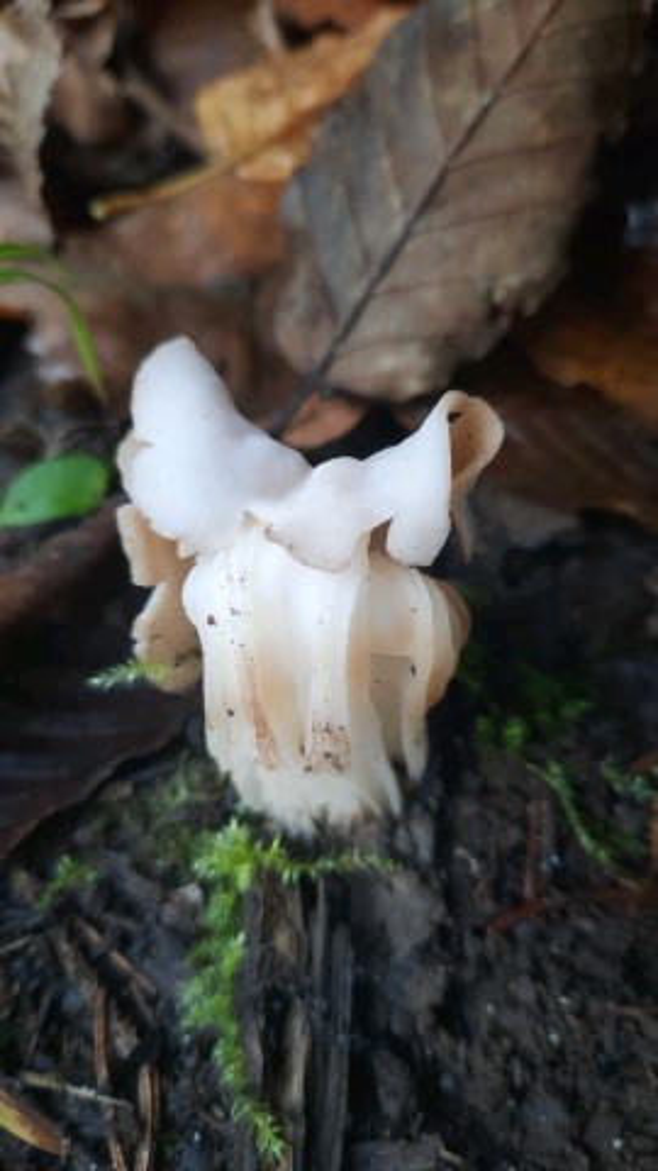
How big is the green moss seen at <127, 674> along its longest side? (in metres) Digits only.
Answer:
0.010
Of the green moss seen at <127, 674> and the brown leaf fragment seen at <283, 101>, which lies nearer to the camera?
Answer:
green moss
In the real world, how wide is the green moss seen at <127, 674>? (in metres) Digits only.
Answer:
0.004
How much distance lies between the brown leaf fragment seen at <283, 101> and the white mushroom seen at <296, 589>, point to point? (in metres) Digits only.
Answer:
0.138
